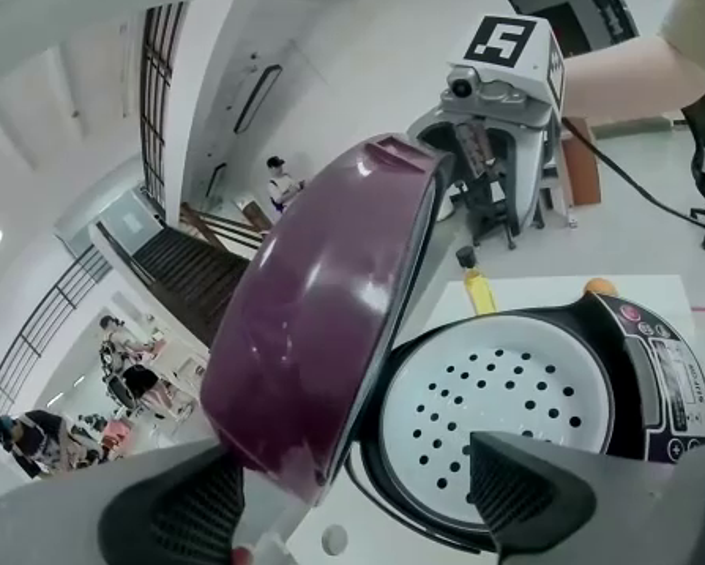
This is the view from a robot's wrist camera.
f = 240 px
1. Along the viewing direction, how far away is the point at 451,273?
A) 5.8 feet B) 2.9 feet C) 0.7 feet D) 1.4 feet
A
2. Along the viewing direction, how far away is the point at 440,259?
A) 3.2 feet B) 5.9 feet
B
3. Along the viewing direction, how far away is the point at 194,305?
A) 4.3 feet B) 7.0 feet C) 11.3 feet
C
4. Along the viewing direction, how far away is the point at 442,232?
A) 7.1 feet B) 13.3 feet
A
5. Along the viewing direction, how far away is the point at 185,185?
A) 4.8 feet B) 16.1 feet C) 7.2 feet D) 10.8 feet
D
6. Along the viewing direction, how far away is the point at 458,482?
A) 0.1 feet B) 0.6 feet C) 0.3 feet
B
